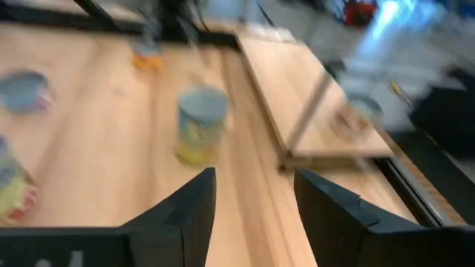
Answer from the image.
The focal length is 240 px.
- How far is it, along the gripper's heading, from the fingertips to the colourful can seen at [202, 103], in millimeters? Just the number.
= 205
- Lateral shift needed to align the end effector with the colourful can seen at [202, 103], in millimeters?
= 55 left
